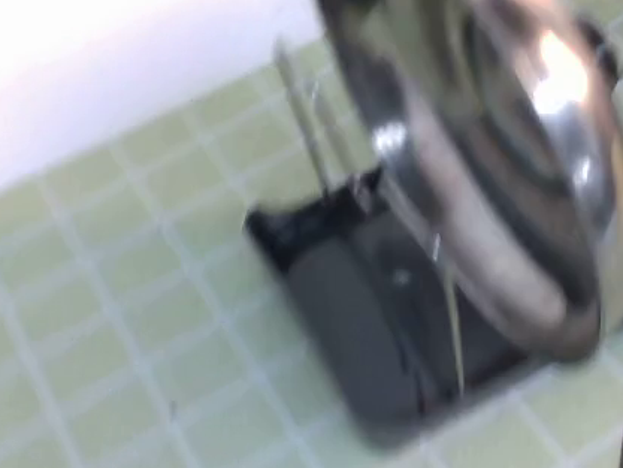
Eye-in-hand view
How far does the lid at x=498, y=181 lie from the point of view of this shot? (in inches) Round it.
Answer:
16
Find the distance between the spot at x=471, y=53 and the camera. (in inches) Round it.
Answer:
15
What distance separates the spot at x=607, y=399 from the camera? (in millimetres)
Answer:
425
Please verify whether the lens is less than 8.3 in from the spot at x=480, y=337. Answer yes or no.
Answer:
no
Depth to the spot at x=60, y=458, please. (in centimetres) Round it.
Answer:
45
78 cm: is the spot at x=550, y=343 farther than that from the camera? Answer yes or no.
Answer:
no
